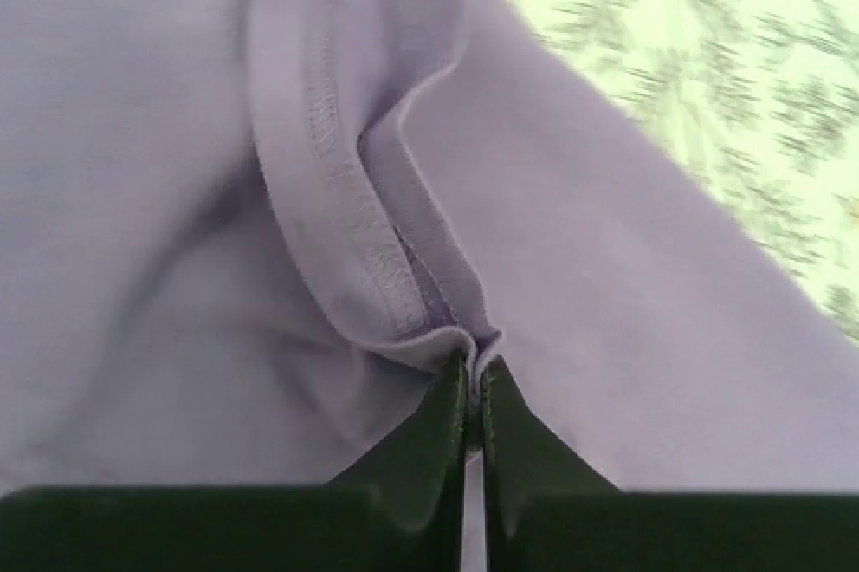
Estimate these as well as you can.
With the gripper as reference, the purple cloth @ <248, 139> sits to the left.
Along where the gripper points, the separation between its tips and the purple cloth is 4.4 centimeters.
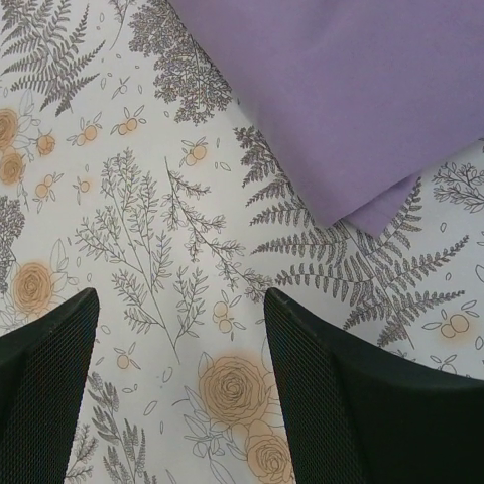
With the gripper as reference, the purple cloth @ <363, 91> sits to the right.
Along where the gripper points, the separation between its tips and the purple cloth is 11.5 centimeters.
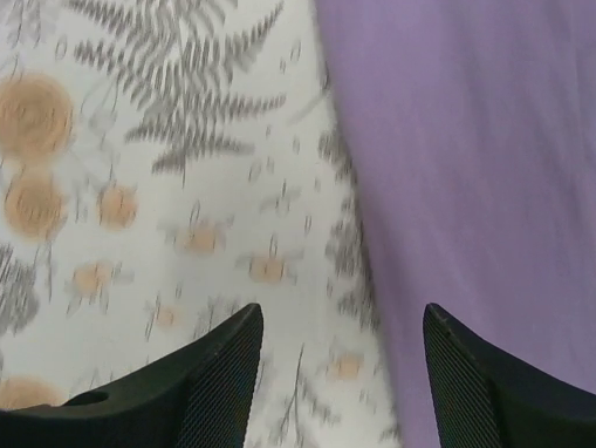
With the gripper as reference, the purple cloth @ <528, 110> sits to the right.
Along where the gripper points, the separation between its tips and the purple cloth is 11.2 centimeters.
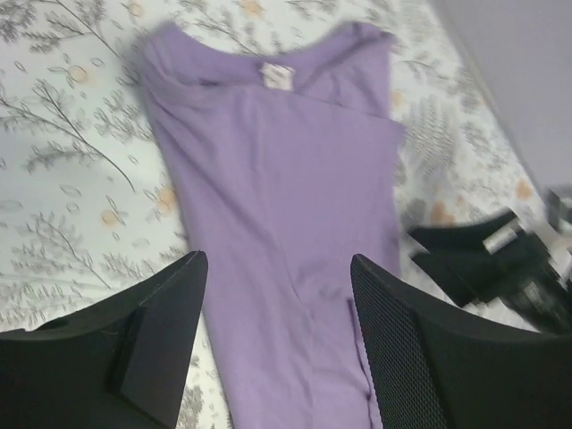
Along where the gripper points, the separation between its tips and the white label @ <279, 76> is 19.3 centimeters.
